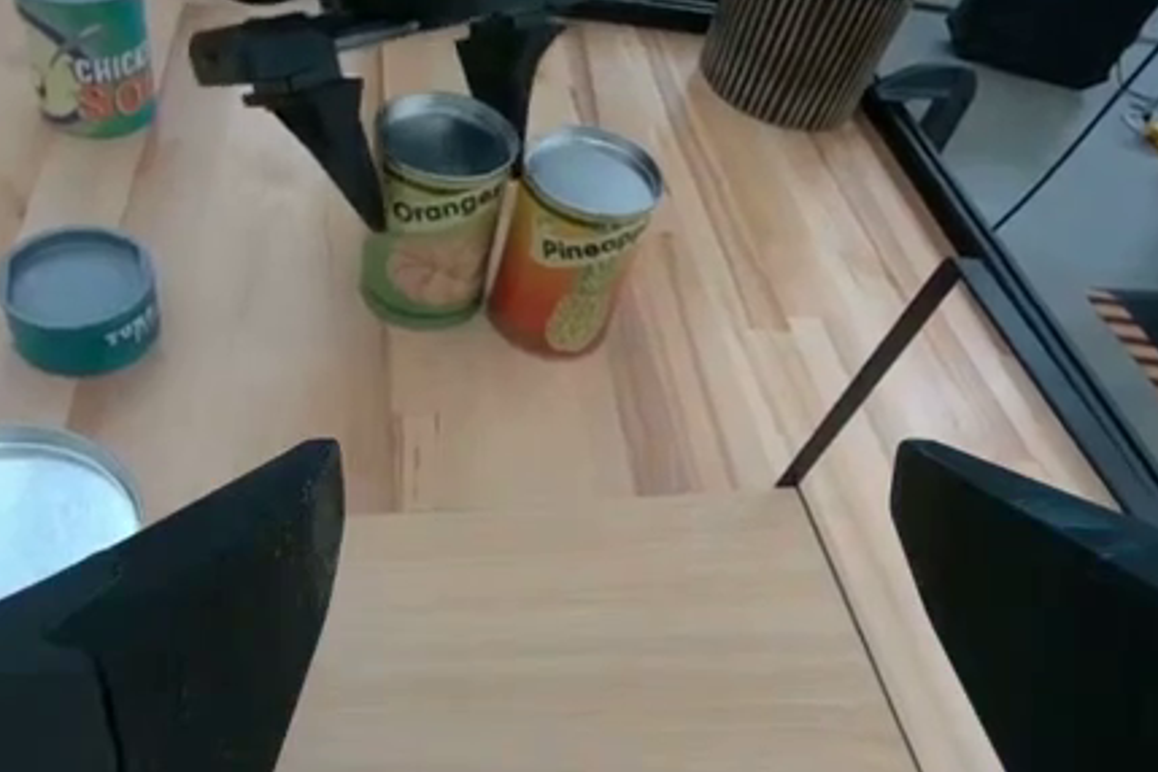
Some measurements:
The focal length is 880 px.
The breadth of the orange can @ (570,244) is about 6.0 centimetres.
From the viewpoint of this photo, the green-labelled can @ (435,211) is 40.9 centimetres away.
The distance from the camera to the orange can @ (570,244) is 40.9 centimetres.
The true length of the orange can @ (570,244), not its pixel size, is 11.5 centimetres.
